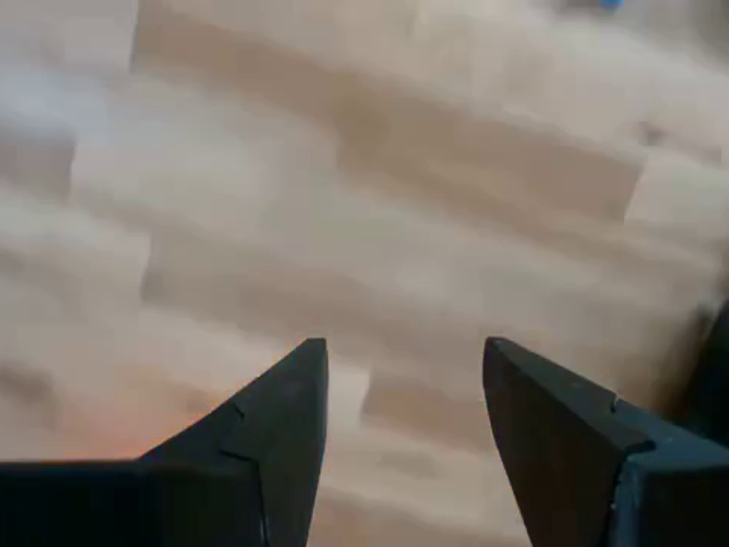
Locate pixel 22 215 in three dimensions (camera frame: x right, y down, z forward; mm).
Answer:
(-191, -33, 274)

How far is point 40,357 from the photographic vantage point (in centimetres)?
29.2

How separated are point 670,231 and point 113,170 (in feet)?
1.06

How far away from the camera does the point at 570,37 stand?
0.871 feet

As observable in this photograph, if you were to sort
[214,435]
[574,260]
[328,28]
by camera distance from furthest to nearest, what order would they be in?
1. [574,260]
2. [328,28]
3. [214,435]

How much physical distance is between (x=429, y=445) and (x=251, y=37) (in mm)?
261

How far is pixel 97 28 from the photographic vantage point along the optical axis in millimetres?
256

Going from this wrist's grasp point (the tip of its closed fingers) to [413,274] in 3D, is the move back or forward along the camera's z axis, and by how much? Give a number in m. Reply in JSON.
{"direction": "forward", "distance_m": 0.181}

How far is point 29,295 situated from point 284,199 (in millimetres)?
159

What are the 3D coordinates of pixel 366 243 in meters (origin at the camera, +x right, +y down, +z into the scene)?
(0.002, -0.017, 0.285)

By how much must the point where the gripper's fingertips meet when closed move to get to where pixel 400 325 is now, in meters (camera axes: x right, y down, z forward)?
(0.011, 0.013, 0.188)

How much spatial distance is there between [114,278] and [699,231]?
0.34m

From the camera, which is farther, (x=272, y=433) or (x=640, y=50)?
(x=640, y=50)

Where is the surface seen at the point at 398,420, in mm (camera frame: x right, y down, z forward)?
(22, 92, 310)

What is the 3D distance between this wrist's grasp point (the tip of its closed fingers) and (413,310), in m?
0.19

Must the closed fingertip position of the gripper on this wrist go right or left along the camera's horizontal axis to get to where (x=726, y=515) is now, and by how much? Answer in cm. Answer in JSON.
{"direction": "right", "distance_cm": 2.2}

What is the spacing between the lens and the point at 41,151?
0.27m

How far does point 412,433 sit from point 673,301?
0.18 metres

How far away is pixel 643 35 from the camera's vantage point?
26.7cm

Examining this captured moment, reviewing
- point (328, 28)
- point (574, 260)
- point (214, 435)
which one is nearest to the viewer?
point (214, 435)

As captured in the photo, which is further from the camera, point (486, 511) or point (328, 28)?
point (486, 511)

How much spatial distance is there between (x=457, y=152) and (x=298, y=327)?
137 millimetres

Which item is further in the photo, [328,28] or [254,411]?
[328,28]

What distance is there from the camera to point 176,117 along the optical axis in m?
0.27

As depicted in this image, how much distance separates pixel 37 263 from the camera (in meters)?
0.28

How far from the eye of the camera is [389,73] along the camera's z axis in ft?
0.87

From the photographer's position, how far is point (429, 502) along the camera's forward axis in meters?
0.32
